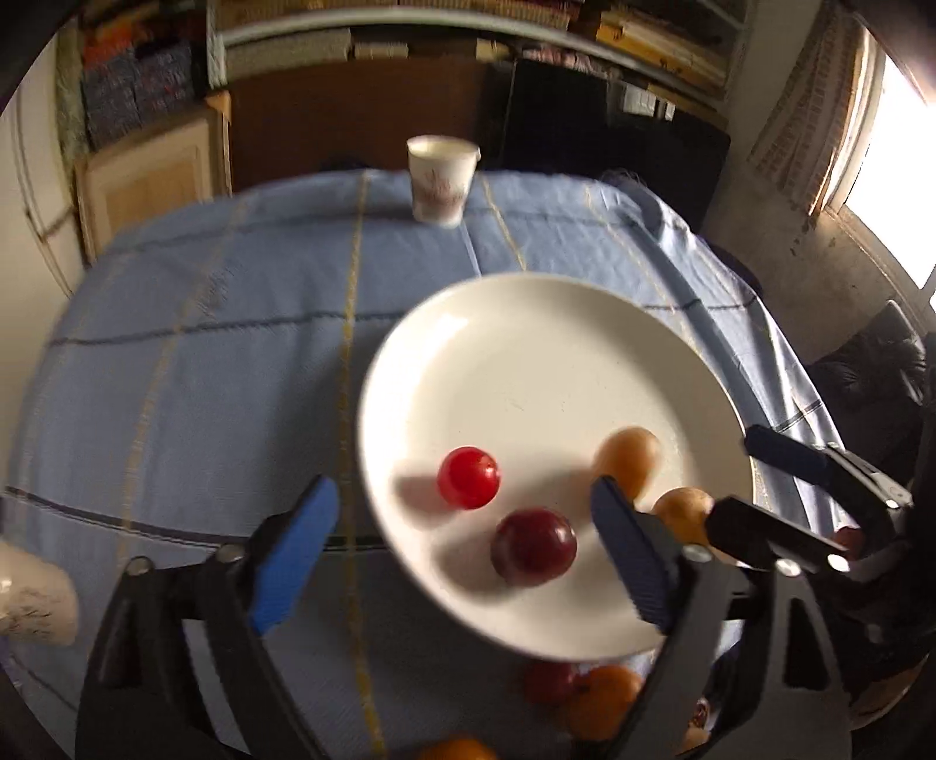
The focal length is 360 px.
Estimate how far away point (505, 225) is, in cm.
37.2
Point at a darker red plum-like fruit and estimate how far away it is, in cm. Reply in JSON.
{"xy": [533, 547], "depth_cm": 13.9}
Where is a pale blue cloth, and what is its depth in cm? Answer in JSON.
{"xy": [205, 351], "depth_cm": 22.2}
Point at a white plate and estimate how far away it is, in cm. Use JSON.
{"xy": [527, 351], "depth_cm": 25.1}
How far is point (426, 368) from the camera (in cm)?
21.7
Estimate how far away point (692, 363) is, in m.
0.241
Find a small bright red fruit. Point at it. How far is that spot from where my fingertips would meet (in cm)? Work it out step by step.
Where the fingertips would meet: at (462, 479), depth: about 13.1 cm
Small bright red fruit: at (468, 486), depth: about 16.0 cm
Ahead = object depth - fingertip depth = 16.0 - 13.1 = 2.9 cm
Right of the fingertips: about 0.3 cm
Down from the fingertips: about 1.1 cm
Total distance = sqrt(ahead^2 + right^2 + down^2) = sqrt(2.9^2 + 0.3^2 + 1.1^2) = 3.1 cm
